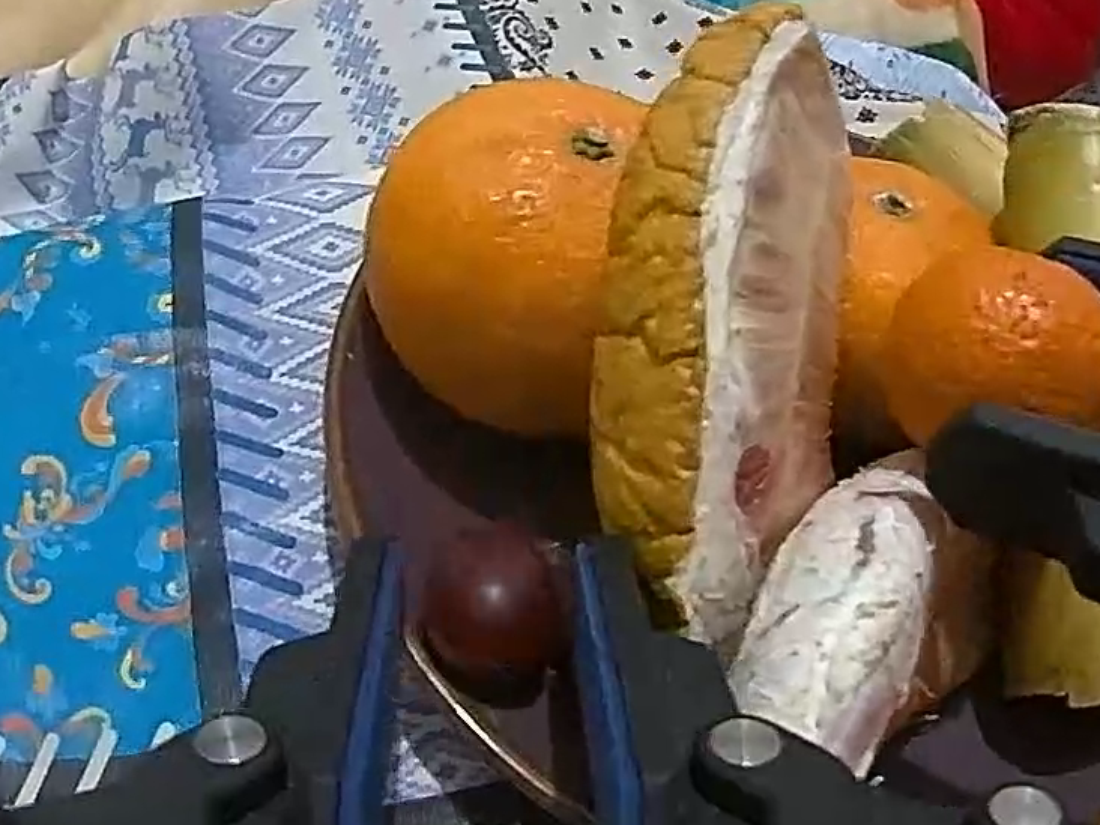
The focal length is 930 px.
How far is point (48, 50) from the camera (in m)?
0.342
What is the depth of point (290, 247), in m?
0.208
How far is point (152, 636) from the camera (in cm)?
14.4
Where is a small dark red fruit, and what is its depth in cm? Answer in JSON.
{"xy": [493, 607], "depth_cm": 12.2}
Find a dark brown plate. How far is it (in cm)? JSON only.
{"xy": [418, 478], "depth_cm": 15.7}
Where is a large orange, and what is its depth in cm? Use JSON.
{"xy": [486, 235], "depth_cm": 14.2}
